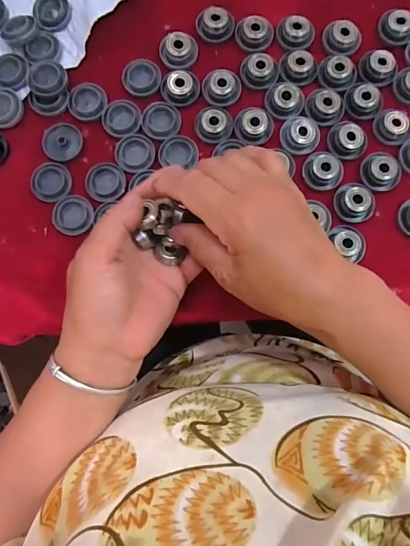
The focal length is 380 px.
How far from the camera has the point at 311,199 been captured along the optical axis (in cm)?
32.1

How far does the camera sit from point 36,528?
0.235 meters

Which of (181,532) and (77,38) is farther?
(77,38)

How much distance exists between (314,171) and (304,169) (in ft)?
0.037

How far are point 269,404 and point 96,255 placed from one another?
14.7 cm

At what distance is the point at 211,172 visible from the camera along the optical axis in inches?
9.22

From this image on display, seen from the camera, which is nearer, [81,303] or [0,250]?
[81,303]

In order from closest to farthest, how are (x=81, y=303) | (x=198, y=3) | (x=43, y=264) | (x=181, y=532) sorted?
(x=181, y=532)
(x=81, y=303)
(x=43, y=264)
(x=198, y=3)

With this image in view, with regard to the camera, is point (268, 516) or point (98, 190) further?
point (98, 190)

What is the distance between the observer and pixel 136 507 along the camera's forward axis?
0.658 feet

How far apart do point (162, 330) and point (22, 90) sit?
0.247m

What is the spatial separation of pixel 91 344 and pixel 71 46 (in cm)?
27.7

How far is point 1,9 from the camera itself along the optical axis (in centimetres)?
34.9

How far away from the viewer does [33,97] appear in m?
0.332

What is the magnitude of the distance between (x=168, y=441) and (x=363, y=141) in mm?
283

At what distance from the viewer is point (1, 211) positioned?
0.323 m

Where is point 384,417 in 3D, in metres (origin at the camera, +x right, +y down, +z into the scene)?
(0.115, 0.092, 0.244)

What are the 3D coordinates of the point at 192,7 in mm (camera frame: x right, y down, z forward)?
(-12, -249, 358)

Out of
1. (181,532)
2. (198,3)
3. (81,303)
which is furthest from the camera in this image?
(198,3)

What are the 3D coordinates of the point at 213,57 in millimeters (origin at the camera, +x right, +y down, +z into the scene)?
(7, -195, 345)

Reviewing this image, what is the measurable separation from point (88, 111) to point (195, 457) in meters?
0.289

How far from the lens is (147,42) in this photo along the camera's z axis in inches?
13.72

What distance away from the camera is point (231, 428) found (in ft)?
0.788
